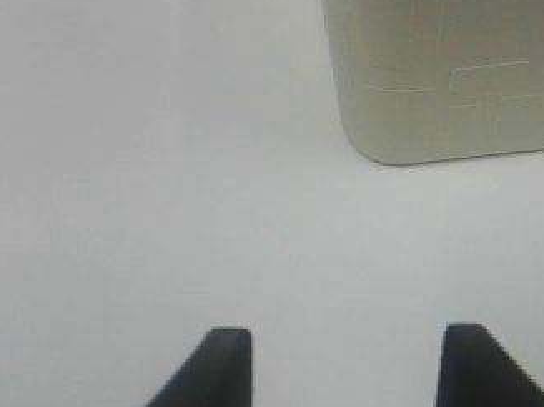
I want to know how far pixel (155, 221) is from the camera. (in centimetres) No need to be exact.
44 centimetres, roughly.

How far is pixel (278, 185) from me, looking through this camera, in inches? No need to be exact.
I'd estimate 17 inches.

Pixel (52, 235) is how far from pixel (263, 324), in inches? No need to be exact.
Approximately 5 inches.

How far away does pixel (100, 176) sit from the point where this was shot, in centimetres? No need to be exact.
It's about 46 centimetres away.

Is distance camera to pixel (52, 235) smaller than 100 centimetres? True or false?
True.

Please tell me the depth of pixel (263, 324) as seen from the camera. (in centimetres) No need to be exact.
Roughly 39 centimetres from the viewpoint.

